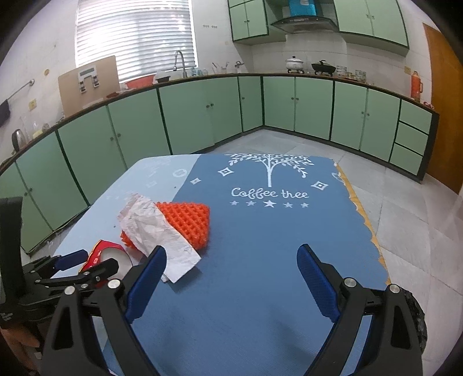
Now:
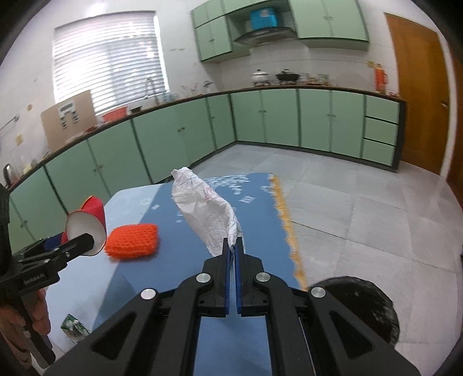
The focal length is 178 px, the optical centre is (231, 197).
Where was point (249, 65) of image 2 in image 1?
[283, 51]
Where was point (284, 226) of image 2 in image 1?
[364, 223]
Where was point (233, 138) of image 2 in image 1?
[261, 122]
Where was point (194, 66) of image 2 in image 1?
[226, 44]
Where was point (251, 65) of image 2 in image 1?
[285, 51]
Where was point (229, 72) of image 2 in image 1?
[262, 55]
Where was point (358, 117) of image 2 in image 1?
[392, 120]
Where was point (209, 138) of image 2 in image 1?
[237, 118]
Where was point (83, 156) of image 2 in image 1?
[101, 122]
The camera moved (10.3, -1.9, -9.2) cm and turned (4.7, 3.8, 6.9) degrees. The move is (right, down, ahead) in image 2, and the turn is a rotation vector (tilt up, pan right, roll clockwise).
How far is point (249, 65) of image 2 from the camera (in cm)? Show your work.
Same point in image 1: (283, 51)
Lens distortion: too large to triangulate
Estimated depth: about 215.8 cm
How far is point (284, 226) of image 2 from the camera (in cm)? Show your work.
Same point in image 1: (364, 223)
Lens distortion: too large to triangulate
Estimated depth: about 33.0 cm
